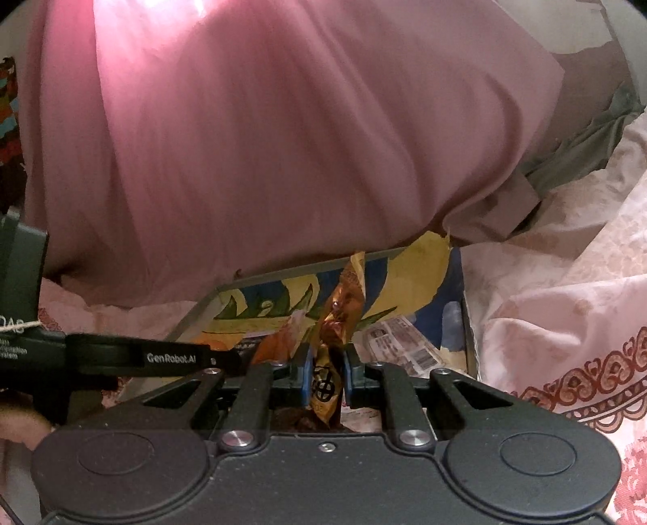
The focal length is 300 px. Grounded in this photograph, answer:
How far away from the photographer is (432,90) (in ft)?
1.004

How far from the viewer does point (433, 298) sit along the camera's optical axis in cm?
29.6

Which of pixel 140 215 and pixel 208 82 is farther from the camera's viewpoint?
pixel 140 215

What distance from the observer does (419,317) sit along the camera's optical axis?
28.4 cm

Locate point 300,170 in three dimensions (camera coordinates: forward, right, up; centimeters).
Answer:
(47.6, -4.5, 17.9)

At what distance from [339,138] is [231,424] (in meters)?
0.401

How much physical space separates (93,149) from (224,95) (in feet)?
1.532

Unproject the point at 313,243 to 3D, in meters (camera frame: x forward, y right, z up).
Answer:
(0.484, -0.023, 0.057)

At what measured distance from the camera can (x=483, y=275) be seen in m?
0.293

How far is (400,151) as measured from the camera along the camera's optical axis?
0.366 m

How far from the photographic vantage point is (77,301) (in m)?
0.539

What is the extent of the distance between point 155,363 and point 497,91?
429mm

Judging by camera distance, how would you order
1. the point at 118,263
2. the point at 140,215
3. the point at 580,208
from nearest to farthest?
the point at 580,208
the point at 140,215
the point at 118,263

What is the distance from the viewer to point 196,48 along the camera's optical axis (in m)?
0.440

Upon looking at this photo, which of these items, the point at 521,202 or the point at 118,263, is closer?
the point at 521,202

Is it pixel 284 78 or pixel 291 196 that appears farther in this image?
pixel 291 196

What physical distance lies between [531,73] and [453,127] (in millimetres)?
144

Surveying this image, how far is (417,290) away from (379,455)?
28.1 centimetres

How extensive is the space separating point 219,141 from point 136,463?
59.8 cm

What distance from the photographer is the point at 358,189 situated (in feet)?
1.400

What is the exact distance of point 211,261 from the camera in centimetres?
62.3

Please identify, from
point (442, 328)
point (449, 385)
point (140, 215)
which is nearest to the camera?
point (449, 385)

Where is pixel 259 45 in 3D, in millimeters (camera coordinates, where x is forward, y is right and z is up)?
(384, -114, 391)
